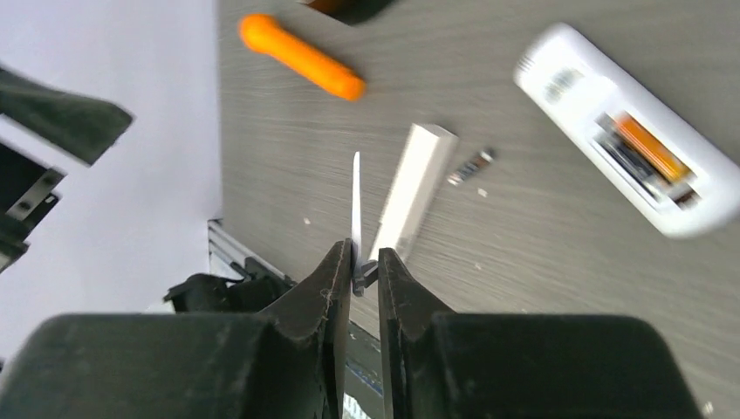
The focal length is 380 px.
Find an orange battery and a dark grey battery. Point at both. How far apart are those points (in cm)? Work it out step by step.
Orange battery: pixel (640, 140), depth ≈ 20.3 cm
Dark grey battery: pixel (482, 159), depth ≈ 29.1 cm
Difference across the image ≈ 6.1 cm
Depth difference = 29.1 - 20.3 = 8.8 cm
Total distance = √(difference across the image² + depth difference²) = √(6.1² + 8.8²) = 10.7 cm
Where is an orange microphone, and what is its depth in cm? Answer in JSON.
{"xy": [268, 39], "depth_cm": 46.2}
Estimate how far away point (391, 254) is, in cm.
13.0
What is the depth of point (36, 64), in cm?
58.3
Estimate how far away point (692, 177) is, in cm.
18.9
